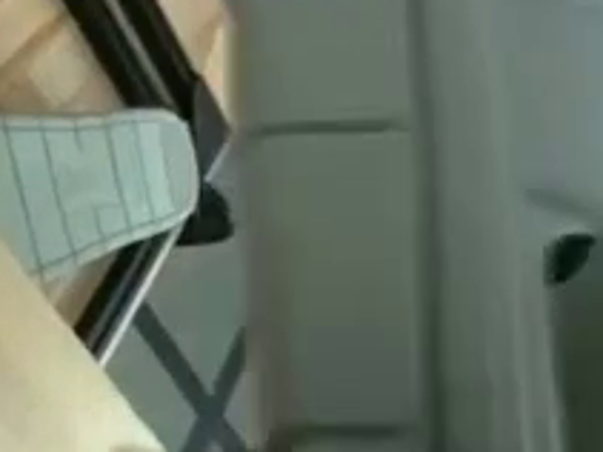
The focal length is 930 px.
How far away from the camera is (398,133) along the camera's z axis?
0.241ft

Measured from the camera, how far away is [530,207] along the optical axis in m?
0.07

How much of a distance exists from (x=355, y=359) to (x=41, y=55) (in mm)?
611

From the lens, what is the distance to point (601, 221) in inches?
3.19

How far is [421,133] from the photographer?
0.07m

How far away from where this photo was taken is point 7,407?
38.5cm

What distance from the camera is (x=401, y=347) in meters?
0.07

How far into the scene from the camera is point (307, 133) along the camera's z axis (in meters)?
0.07

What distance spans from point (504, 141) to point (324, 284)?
18 mm

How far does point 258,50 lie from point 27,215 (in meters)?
0.48

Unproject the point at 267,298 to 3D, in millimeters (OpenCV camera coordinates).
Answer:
(-3, 6, 74)

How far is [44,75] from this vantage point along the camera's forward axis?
643mm

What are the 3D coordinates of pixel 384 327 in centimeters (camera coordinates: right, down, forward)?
(0.6, 0.8, 7.2)

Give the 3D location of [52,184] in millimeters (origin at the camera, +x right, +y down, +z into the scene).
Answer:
(-146, -24, 550)

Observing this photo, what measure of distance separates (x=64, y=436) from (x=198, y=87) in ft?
1.39

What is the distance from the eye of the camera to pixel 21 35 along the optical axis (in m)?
0.63

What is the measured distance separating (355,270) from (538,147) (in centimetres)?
1.9
